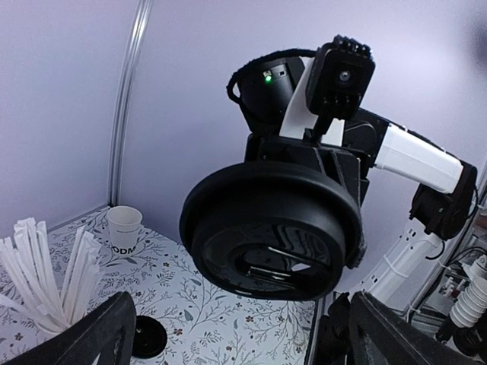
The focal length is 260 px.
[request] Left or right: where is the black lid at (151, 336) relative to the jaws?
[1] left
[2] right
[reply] 1
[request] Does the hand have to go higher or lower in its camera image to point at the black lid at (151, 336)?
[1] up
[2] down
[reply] 2
